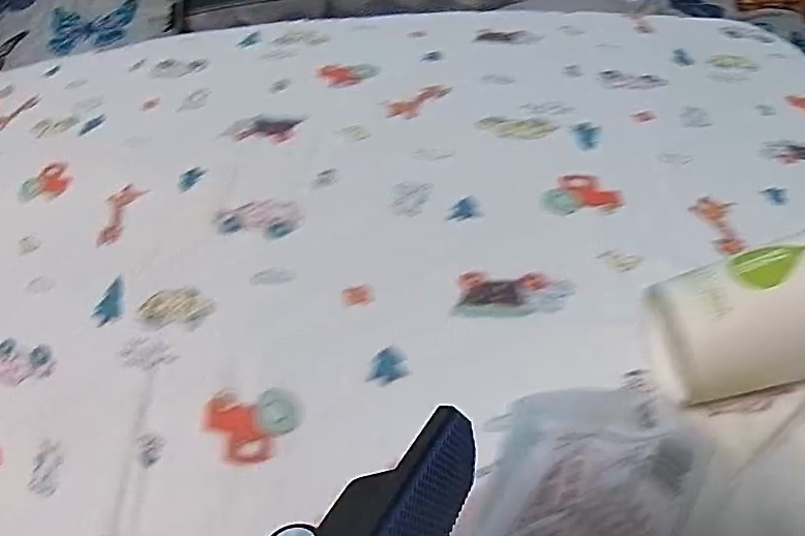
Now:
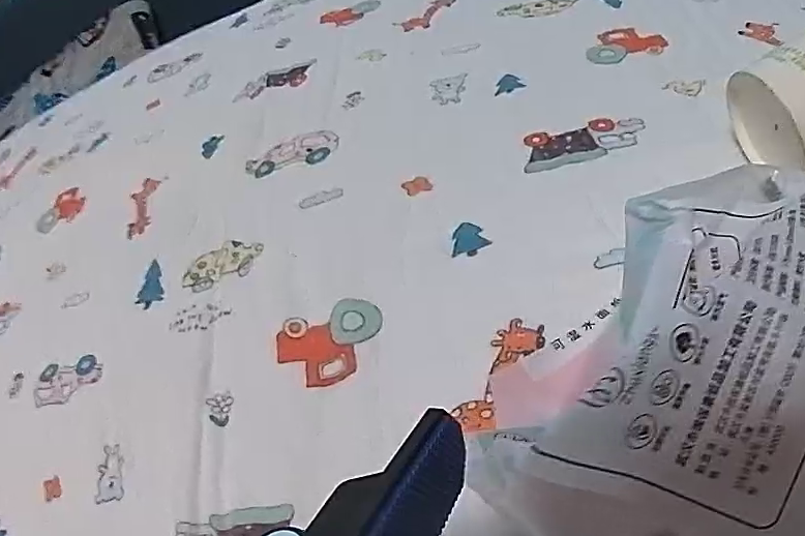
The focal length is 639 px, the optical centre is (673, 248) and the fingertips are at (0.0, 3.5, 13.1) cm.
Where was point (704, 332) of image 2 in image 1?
out of view
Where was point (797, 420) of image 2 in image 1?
out of view
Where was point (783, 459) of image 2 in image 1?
out of view
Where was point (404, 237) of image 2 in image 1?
[333, 345]
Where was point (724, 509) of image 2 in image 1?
out of view
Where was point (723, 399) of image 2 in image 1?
out of view
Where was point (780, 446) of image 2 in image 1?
out of view
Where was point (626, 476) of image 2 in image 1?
out of view
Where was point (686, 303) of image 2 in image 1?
out of view
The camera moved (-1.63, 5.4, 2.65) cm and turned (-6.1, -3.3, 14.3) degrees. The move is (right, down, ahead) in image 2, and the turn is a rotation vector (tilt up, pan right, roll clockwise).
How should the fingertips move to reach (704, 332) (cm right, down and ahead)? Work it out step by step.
Same point in image 1: out of view, so can't triangulate
Depth by eye ≈ 13.7 cm
Right of the camera = (x - centre x) × depth / focal length = (704 - 673) × 13.7 / 639 = 0.7 cm
Down from the camera = (y - centre y) × depth / focal length = (332 - 248) × 13.7 / 639 = 1.8 cm
From the fingertips = (right, down, depth) - fingertips = (0.7, 1.8, 13.7) - (0.0, 3.5, 13.1) = (0.7, -1.7, 0.6) cm
Would closing now pinch that exact spot? maybe
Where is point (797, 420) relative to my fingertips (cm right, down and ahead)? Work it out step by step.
Same point in image 1: out of view, so can't triangulate
Depth by eye ≈ 13.7 cm
Right of the camera ≈ 2.8 cm
Down from the camera ≈ 3.8 cm
From the fingertips = (right, down, depth) - fingertips = (2.8, 3.8, 13.7) - (0.0, 3.5, 13.1) = (2.8, 0.3, 0.6) cm
Would closing now pinch that exact spot? maybe
